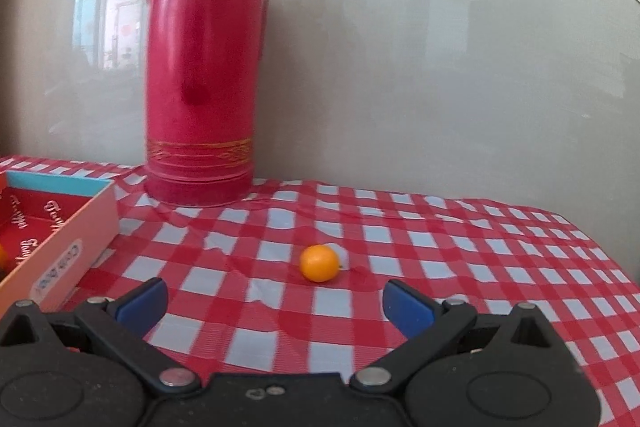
Suppose the arm on whichever side of the frame is closer handles the fruit box @ <60, 237>. Is that the left-side arm?

yes

If the camera pans steadily, which direction, right or left, makes the fruit box @ <60, 237> drop out of view soonest?

right

